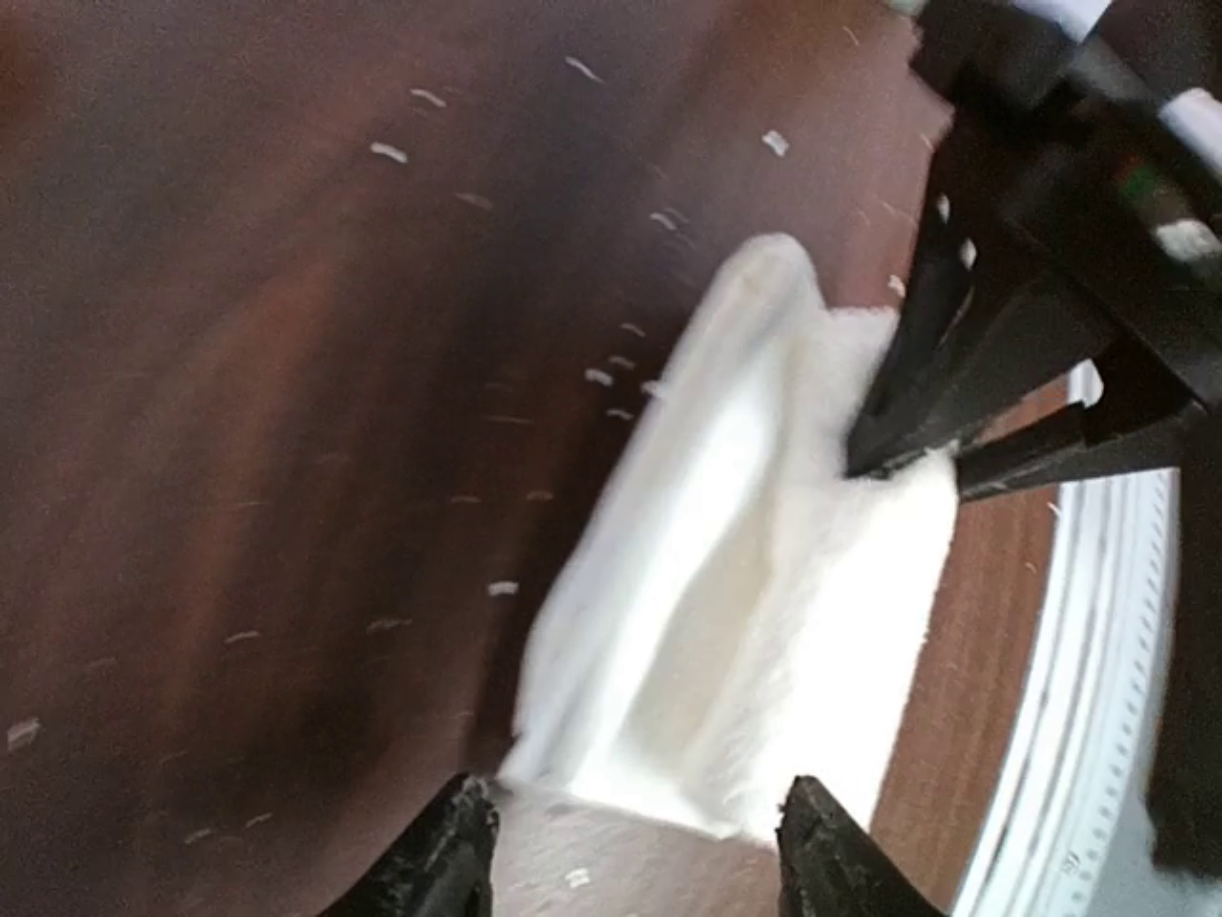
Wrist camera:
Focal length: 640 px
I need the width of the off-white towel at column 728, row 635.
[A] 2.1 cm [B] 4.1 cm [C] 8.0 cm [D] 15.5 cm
C
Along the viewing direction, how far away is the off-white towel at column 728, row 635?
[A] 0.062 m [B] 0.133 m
B
